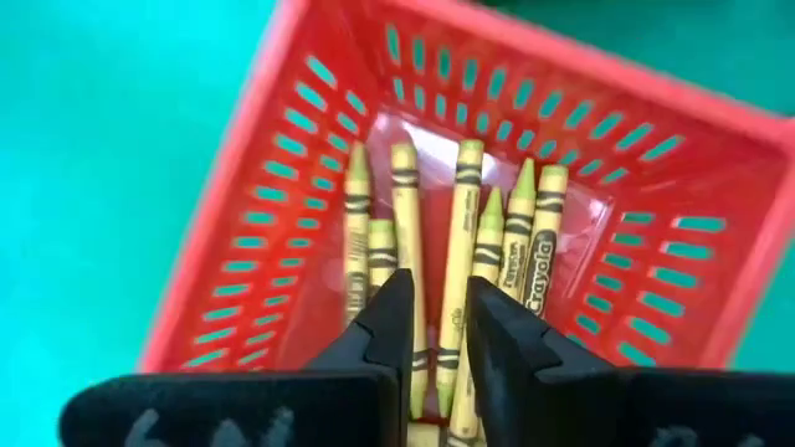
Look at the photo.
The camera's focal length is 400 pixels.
gripper has to go left to reach the yellow crayons seen at column 468, row 236? True or false?
false
Checking: how far is the yellow crayons seen at column 468, row 236 from my camera right now? Answer in a sentence.
Its depth is about 13 cm.
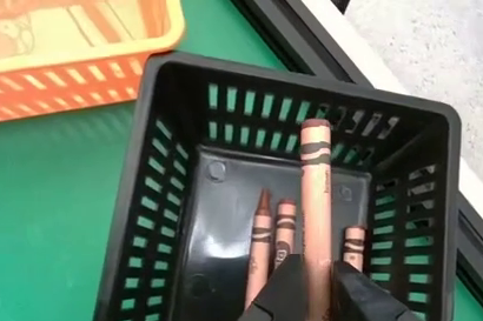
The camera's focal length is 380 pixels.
gripper has to go left to reach the black tray seen at column 163, row 201? True or false?
true
Checking: how far is the black tray seen at column 163, row 201 from my camera right now? Answer in a sentence.
Its depth is about 15 cm.
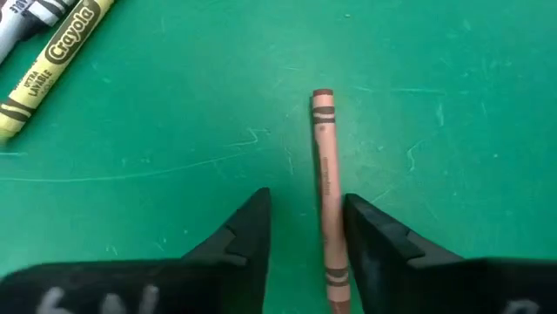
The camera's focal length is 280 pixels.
gripper has to go left to reach the yellow crayon seen at column 57, row 60? True or false?
true
Checking: how far is the brown crayon seen at column 324, row 149 from my camera right now? Answer in a sentence.
Its depth is about 10 cm.
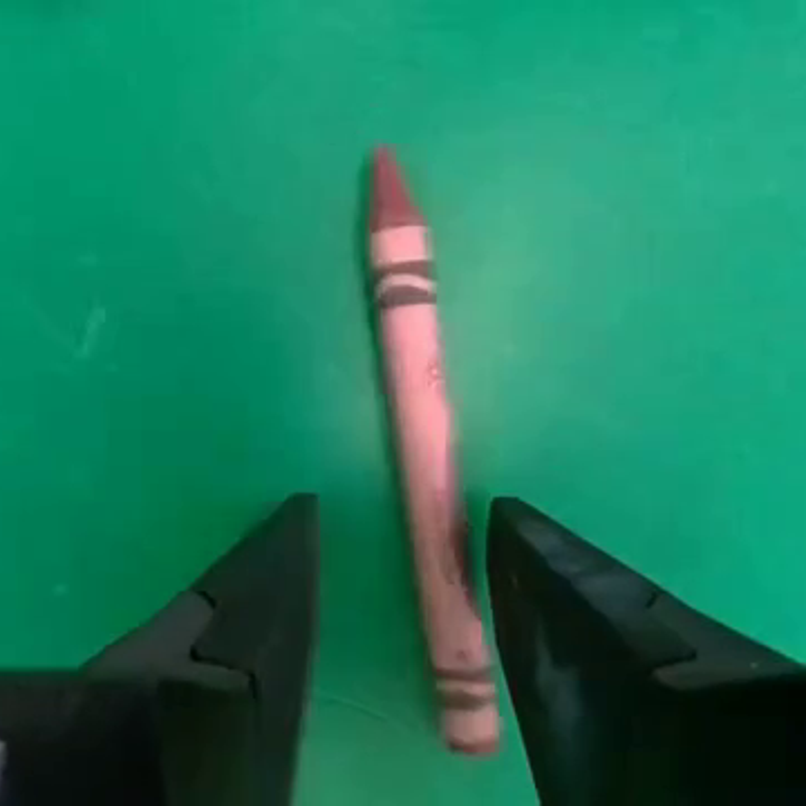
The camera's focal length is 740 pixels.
Checking: how far is the lone brown-red crayon seen at column 415, row 426 from my camera right now? Answer in a sentence.
Its depth is about 11 cm.
